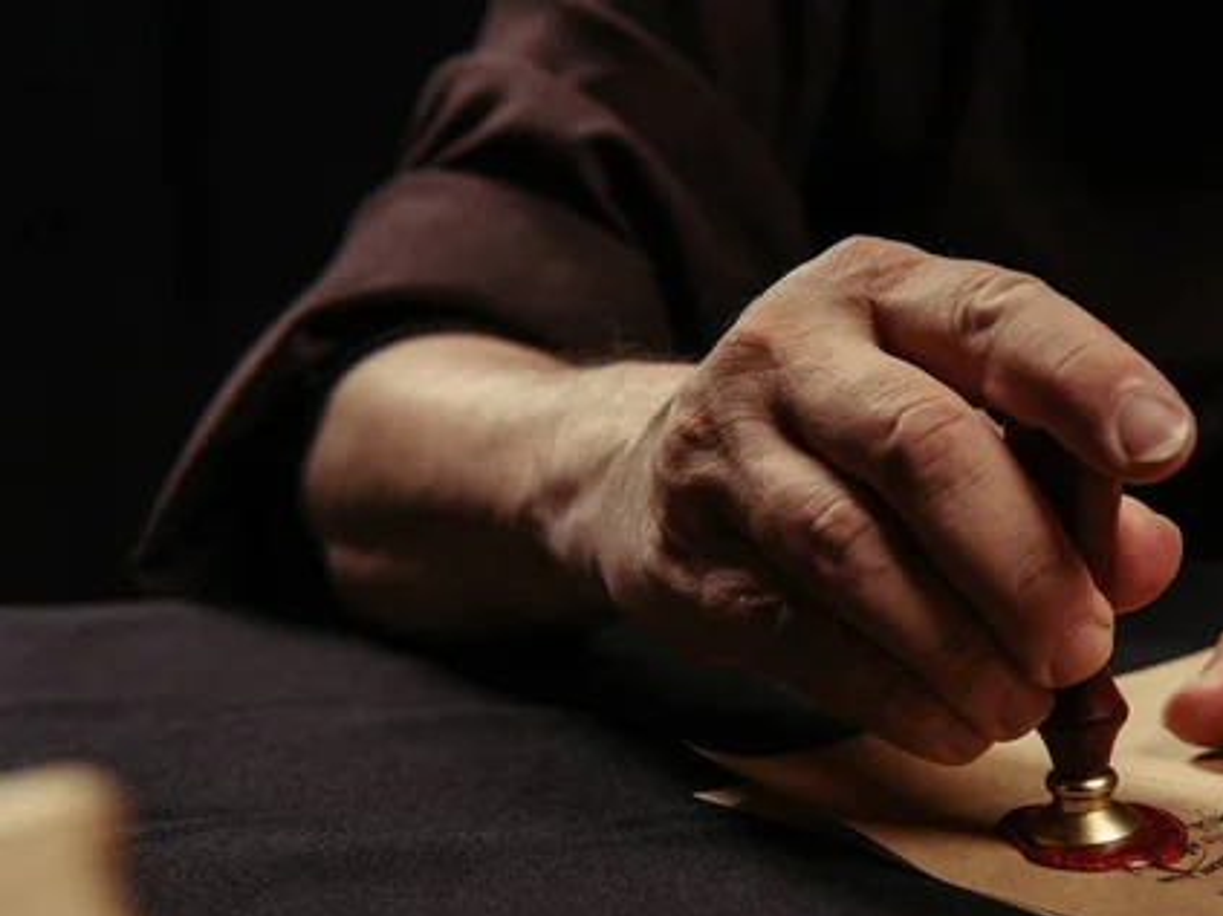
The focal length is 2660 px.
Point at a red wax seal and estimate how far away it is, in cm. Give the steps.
Position in the image: (1111, 856)
Endpoints: (1001, 836), (1186, 845)
Size in pixels = √((1186 - 1001)² + (845 - 836)²) = 185 px
True size ≈ 3.6 cm
Distance from the camera = focal length · true size / size in pixels = 2660 · 3.6 / 185 = 51.8 cm
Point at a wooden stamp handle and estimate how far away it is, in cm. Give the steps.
Position in the image: (1097, 547)
Endpoints: (1050, 434), (1091, 775)
Size in pixels = √((1091 - 1050)² + (775 - 434)²) = 343 px
True size ≈ 6.4 cm
Distance from the camera = focal length · true size / size in pixels = 2660 · 6.4 / 343 = 49.6 cm
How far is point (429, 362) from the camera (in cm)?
71.6
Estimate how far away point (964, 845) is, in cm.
52.0
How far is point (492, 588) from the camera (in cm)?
68.3
